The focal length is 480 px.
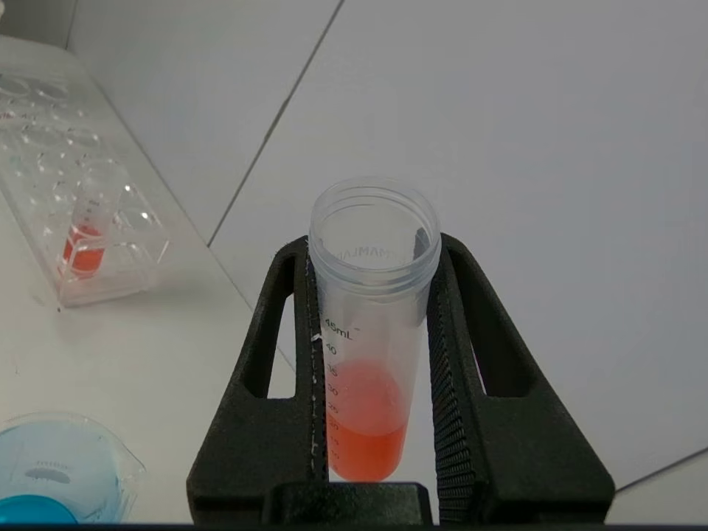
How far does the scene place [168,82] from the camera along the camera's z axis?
1.766 ft

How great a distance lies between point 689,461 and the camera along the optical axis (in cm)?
29.3

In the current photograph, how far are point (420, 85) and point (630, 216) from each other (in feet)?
0.557

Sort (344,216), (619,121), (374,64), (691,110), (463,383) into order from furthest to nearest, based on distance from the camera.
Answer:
(374,64)
(619,121)
(691,110)
(344,216)
(463,383)

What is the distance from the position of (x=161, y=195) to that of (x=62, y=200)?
0.399 feet

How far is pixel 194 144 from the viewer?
52.8 centimetres

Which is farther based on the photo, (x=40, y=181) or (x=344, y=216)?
(x=40, y=181)

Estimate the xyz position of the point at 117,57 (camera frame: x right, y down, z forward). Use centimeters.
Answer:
(-30.1, -26.4, 59.6)

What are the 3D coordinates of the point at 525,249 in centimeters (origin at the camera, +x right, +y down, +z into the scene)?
(11.6, -1.1, 33.2)

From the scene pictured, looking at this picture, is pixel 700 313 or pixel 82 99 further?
pixel 82 99

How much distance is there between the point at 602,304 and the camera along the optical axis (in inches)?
12.15

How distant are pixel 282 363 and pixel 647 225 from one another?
336 mm

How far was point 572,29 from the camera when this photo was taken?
297 millimetres

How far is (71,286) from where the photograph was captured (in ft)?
1.269

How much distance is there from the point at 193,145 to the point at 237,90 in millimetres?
93

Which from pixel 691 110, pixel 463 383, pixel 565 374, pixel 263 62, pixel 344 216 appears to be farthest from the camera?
pixel 263 62

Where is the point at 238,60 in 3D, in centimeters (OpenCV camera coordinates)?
(-11.4, -20.1, 46.7)

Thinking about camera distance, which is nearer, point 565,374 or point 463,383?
point 463,383

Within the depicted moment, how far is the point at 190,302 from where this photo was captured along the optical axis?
47.0cm

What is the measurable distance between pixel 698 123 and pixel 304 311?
271 mm

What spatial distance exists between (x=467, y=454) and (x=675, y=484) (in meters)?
0.303

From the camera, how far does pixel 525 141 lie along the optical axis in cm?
32.3

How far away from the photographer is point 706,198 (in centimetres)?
27.0
